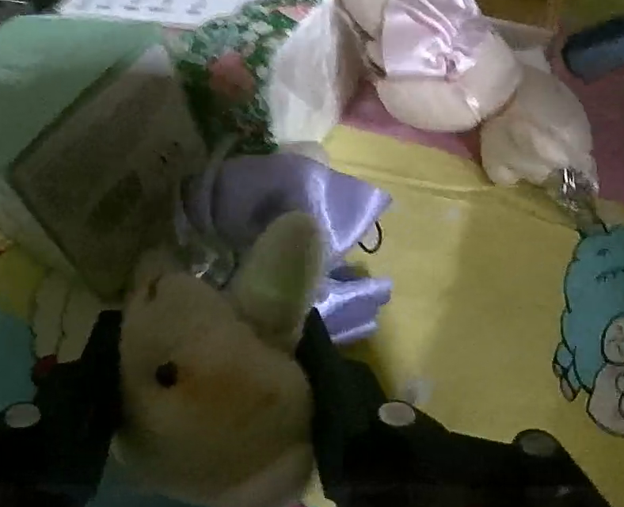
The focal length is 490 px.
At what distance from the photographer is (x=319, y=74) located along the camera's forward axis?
157 mm

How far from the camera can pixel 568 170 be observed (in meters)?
0.134

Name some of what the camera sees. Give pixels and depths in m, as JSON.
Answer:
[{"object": "green box", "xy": [57, 119], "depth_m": 0.107}, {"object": "cream plush bunny", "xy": [208, 388], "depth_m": 0.083}]

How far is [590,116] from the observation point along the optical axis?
7.07 inches

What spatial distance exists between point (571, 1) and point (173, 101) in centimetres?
25.0

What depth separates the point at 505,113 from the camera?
133 mm

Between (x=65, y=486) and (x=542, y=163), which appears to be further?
(x=542, y=163)

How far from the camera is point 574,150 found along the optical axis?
0.131 m

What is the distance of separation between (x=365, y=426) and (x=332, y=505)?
0.046 meters

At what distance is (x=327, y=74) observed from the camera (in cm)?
16.3

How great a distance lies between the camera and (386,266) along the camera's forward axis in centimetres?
14.9

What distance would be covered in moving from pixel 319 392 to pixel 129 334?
0.038 metres

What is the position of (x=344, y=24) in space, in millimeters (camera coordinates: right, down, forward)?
(14, -78, 155)

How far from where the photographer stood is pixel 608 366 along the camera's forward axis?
12.1cm

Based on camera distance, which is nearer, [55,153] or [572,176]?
[55,153]

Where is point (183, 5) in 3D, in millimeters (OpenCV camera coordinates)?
(-42, -85, 148)

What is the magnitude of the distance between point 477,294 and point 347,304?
4.5 cm

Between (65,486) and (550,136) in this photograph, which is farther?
(550,136)
